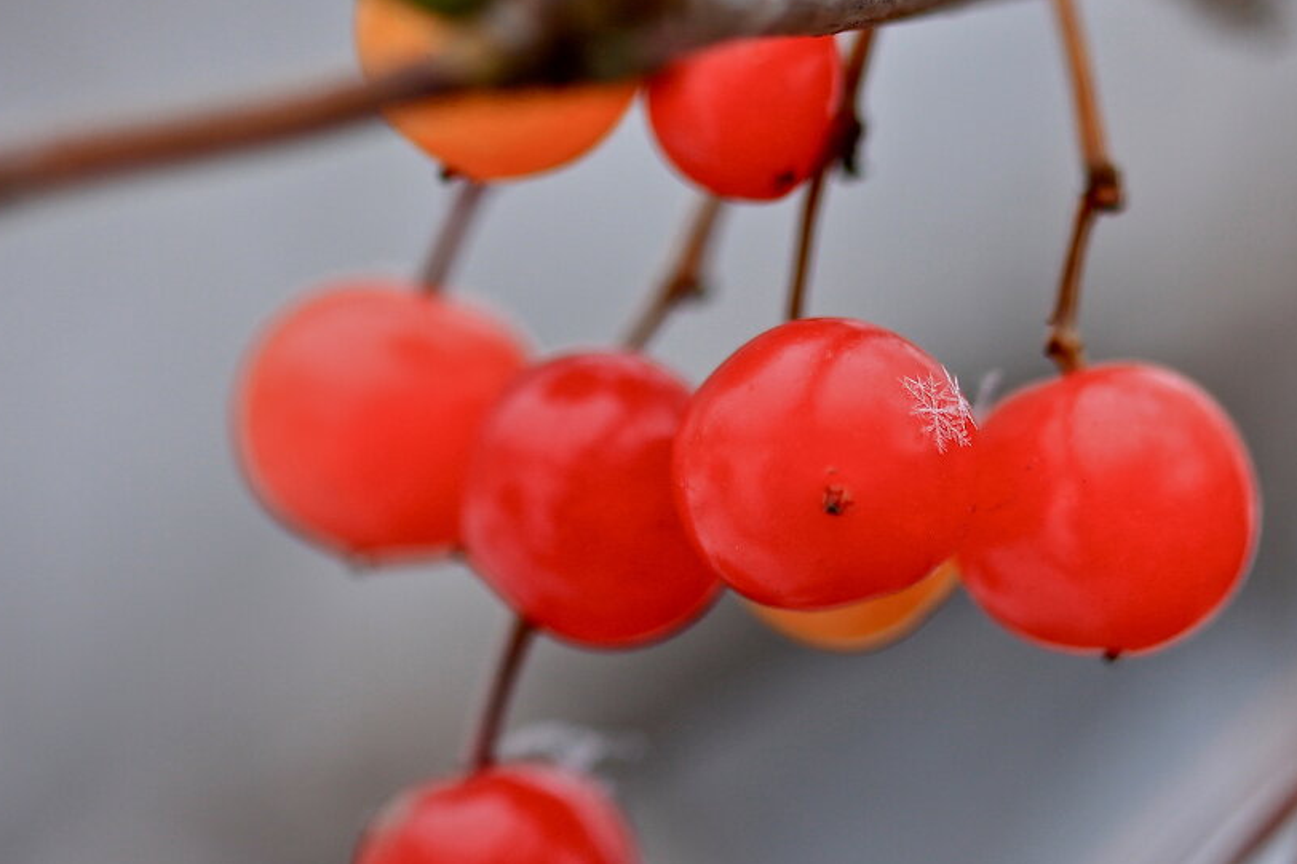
### Estimate how far from the lens the orange berry at (424,34) is.
7.8 centimetres

### What is the depth value of the red berry at (825,465)?
7.5 centimetres

### The bunch of berries at (686,483) — depth?
7.7 centimetres

### Any idea how far pixel (1080,491) is from the bunch of berries at (686,483)?
1.2 centimetres

### Camera distance of the berry stem at (1085,110)?
8.2 centimetres

### Find the depth of pixel (1213,463).
8.0 centimetres

### Where along the depth axis is pixel (1098,489), counting from the camera?
7.9 centimetres

